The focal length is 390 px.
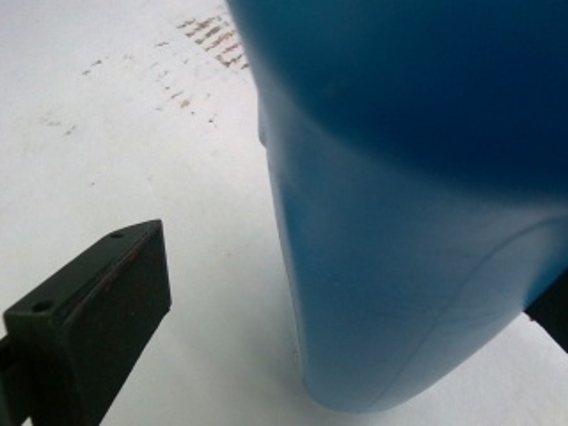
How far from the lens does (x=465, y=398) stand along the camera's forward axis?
0.150 m

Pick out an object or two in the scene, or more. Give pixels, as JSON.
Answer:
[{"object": "blue bottle", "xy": [430, 220]}]

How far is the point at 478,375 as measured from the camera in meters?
0.154

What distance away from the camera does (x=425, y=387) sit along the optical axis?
0.475 feet

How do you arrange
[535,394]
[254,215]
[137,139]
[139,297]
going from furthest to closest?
[137,139], [254,215], [535,394], [139,297]

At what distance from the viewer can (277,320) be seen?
0.563 ft

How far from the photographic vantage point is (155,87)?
0.824 ft

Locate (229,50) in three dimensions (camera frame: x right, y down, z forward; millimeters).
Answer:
(-37, -112, 267)

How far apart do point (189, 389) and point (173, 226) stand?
0.257 ft

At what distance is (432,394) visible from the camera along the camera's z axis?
15.2 centimetres

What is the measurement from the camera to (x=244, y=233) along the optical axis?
0.638 feet

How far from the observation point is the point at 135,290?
3.08 inches

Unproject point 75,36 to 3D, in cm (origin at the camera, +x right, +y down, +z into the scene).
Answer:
(-14.8, -12.6, 28.2)

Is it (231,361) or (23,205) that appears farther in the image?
(23,205)

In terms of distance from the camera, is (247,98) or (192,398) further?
(247,98)

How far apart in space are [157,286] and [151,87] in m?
0.198

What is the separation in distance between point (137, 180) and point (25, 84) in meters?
0.118

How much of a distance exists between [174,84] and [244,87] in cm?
4.5
